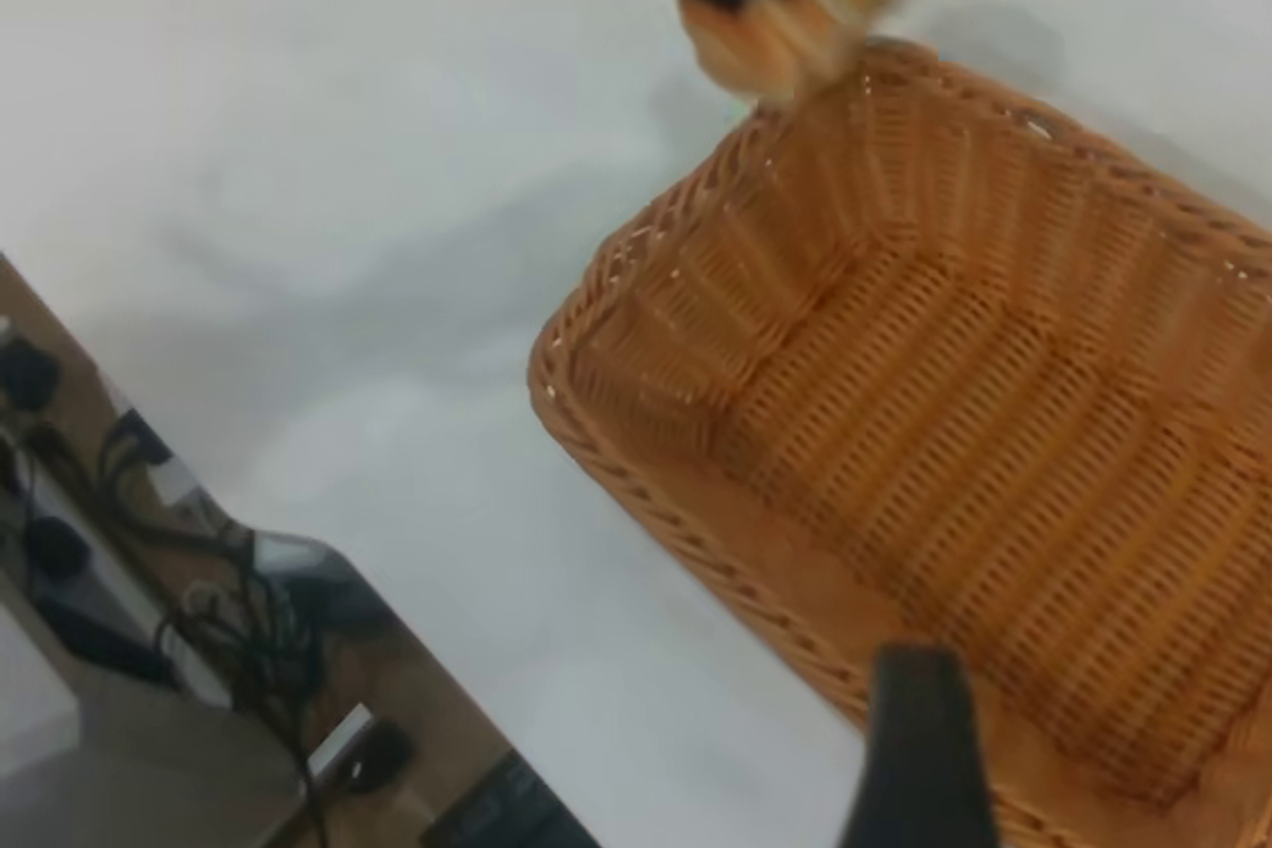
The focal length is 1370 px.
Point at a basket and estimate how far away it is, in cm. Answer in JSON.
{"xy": [930, 373], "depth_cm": 53.7}
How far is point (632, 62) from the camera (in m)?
0.637
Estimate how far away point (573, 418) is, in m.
0.470
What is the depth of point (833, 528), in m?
0.521
